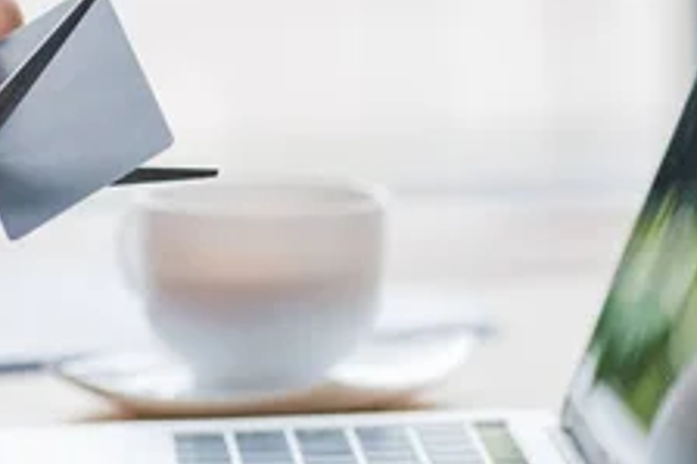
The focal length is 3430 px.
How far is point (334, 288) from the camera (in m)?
1.280
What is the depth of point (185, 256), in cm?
128.0
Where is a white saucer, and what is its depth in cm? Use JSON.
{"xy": [331, 393], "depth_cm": 126.5}
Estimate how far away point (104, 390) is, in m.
1.266
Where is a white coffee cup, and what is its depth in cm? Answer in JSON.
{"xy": [256, 275], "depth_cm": 127.6}
